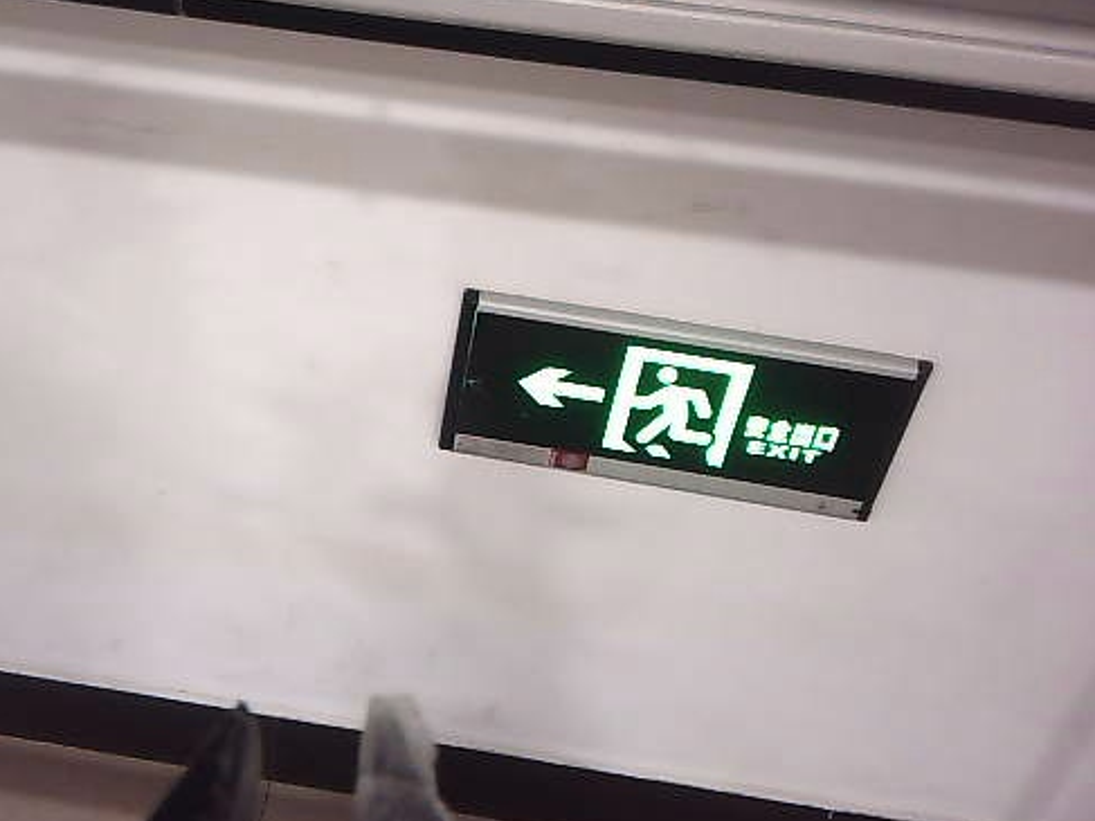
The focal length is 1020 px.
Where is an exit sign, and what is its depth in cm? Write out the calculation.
Position in the image: (774, 421)
Edges: (452, 367), (898, 441)
Apparent size = √((898 − 452)² + (441 − 367)²) = 452 px
Real size ≈ 36.8 cm
Distance from the camera = focal length × real size / apparent size = 1020 × 36.8 / 452 = 83.0 cm
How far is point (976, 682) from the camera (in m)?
0.96
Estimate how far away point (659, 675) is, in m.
1.02
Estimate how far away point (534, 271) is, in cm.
80.9
